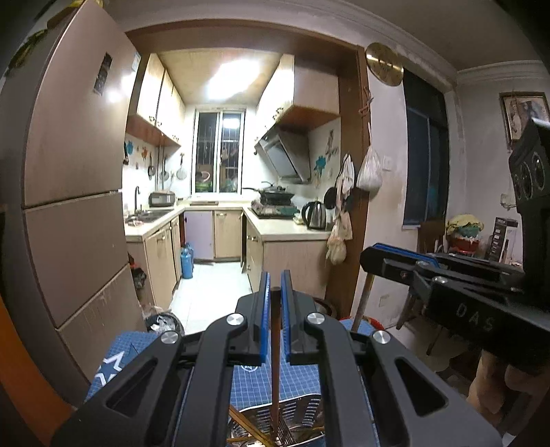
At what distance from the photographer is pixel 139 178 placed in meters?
2.114

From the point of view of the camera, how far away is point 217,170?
3.099 meters

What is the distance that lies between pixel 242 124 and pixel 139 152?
64.64 inches

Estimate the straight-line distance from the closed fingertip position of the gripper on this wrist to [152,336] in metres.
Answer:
0.548

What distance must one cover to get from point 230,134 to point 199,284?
223.6 cm

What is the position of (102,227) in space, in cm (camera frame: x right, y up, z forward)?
(-66.7, 0.1, 60.8)

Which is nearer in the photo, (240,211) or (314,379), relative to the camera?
(314,379)

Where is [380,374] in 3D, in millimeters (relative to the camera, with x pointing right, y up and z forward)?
(33, -47, 49)

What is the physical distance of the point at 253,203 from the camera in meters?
2.336

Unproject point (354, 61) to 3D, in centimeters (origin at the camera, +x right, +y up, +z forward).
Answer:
(51.7, 110.1, 100.4)

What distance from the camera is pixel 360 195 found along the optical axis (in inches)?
46.97

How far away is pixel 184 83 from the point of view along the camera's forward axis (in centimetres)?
188.4

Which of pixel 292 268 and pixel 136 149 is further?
pixel 136 149

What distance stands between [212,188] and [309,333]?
10.787 feet

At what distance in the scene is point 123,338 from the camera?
1.365ft

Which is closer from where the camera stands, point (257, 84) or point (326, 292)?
point (326, 292)

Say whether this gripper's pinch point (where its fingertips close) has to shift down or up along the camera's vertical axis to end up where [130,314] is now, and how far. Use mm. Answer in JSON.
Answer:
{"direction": "down", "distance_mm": 378}

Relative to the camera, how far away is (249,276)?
2.255 metres

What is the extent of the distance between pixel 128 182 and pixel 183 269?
1.178m

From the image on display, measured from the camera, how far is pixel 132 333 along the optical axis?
44.8cm

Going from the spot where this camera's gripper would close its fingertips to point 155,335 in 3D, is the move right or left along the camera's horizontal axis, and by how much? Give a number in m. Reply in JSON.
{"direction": "left", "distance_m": 0.341}

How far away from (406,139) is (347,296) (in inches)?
46.13

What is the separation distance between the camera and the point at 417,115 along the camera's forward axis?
49.39 inches

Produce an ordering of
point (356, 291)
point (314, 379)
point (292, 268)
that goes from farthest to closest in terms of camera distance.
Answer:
point (292, 268) → point (356, 291) → point (314, 379)

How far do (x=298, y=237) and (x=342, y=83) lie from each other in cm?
115.7

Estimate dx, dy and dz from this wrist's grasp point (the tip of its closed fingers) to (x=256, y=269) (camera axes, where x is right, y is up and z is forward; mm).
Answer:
(-161, -310, 1575)

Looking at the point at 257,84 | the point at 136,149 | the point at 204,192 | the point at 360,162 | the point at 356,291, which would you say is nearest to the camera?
the point at 360,162
